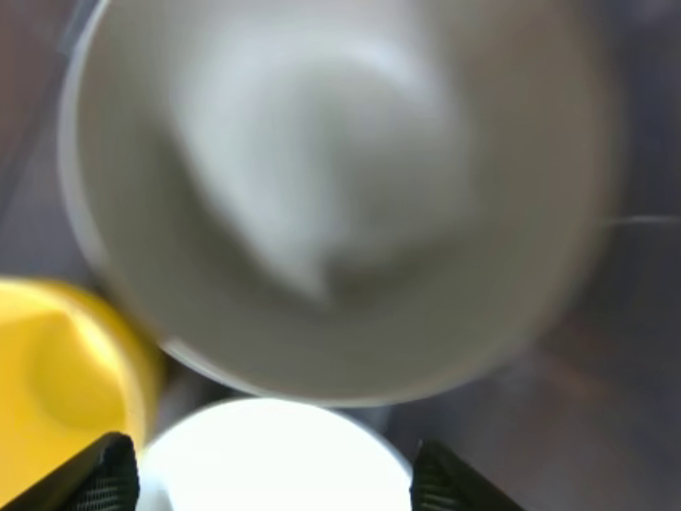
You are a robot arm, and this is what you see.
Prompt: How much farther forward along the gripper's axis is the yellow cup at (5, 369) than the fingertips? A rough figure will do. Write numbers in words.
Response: eleven centimetres

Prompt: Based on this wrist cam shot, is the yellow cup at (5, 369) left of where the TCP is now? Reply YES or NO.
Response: YES

